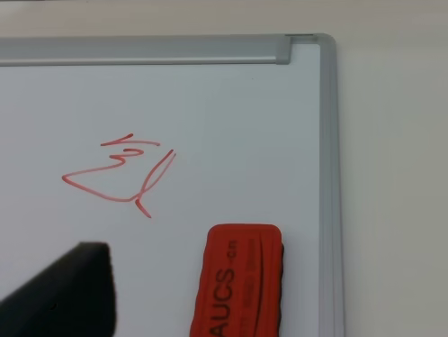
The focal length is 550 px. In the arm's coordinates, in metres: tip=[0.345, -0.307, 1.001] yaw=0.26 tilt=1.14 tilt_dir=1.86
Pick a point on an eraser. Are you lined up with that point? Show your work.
Eraser: pixel (236, 280)
Spot straight below the gripper: below the picture
Error right in the picture ≈ -0.047 m
Error up in the picture ≈ 0.121 m
Picture right, in the arm's axes = (cos(yaw), sin(yaw)) = (cos(0.26), sin(0.26)) = (0.966, 0.257)
Picture up, in the arm's axes = (-sin(yaw), cos(yaw)) = (-0.257, 0.966)
Move = error right · picture right + error up · picture up = -0.047 · (0.966, 0.257) + 0.121 · (-0.257, 0.966) = (-0.076, 0.105) m
Target = tip + move = (0.345, -0.307) + (-0.076, 0.105) = (0.269, -0.202) m
Distance to move = √((-0.076)² + 0.105²) = 0.130 m
Lined up (within 0.02 m)? 0.130 ≥ 0.02, so no
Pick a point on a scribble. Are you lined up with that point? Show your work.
Scribble: pixel (137, 199)
Spot straight below the gripper: below the picture
Error right in the picture ≈ -0.139 m
Error up in the picture ≈ 0.212 m
Picture right, in the arm's axes = (cos(yaw), sin(yaw)) = (cos(0.26), sin(0.26)) = (0.966, 0.257)
Picture up, in the arm's axes = (-sin(yaw), cos(yaw)) = (-0.257, 0.966)
Move = error right · picture right + error up · picture up = -0.139 · (0.966, 0.257) + 0.212 · (-0.257, 0.966) = (-0.189, 0.169) m
Target = tip + move = (0.345, -0.307) + (-0.189, 0.169) = (0.156, -0.138) m
Distance to move = √((-0.189)² + 0.169²) = 0.254 m
Lined up (within 0.02 m)? 0.254 ≥ 0.02, so no
